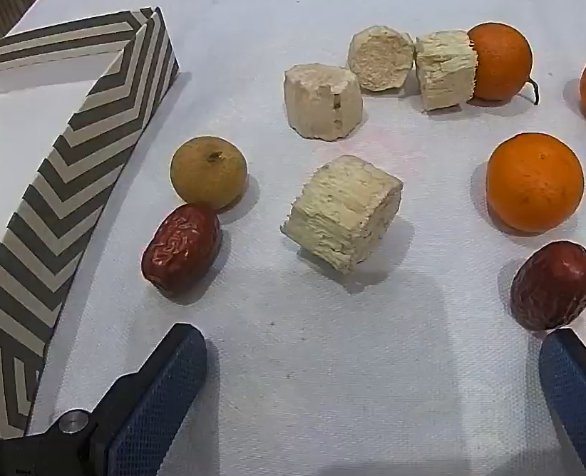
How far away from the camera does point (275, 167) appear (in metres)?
0.155

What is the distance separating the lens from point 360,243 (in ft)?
0.381

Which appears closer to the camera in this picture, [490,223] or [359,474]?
[359,474]

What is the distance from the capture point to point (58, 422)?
0.078 meters

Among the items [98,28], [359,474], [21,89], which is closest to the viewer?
[359,474]

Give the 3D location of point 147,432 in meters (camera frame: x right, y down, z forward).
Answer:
(-0.033, 0.042, 0.086)

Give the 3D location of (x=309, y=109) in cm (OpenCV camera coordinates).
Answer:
(0.5, -4.6, 15.2)

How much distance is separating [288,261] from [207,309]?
2.9 centimetres

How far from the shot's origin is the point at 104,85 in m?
0.144

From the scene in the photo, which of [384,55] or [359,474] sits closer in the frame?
[359,474]

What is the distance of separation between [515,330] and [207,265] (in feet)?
0.303

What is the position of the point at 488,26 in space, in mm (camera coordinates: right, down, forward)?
(73, -82, 143)

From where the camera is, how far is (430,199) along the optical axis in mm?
139

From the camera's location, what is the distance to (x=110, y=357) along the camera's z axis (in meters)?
0.125

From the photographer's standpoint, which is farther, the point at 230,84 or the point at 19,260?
the point at 230,84

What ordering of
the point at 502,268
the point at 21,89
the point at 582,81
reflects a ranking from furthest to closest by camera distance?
1. the point at 21,89
2. the point at 582,81
3. the point at 502,268

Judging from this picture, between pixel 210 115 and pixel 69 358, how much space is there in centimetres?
11.0

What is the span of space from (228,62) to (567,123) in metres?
0.155

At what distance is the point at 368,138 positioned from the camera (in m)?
0.157

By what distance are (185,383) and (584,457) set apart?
3.83 inches

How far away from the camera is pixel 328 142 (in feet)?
0.521

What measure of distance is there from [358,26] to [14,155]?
0.184 metres

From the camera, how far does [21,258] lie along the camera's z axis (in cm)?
11.3
